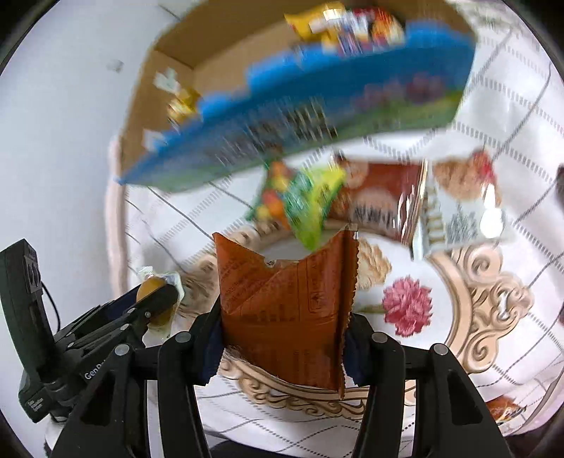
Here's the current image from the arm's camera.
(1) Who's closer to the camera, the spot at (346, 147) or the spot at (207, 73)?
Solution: spot at (346, 147)
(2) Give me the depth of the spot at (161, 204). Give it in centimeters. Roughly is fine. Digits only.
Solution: 29
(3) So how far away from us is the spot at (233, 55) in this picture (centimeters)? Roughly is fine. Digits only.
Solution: 25
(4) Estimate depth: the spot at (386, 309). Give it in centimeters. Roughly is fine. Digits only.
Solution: 15
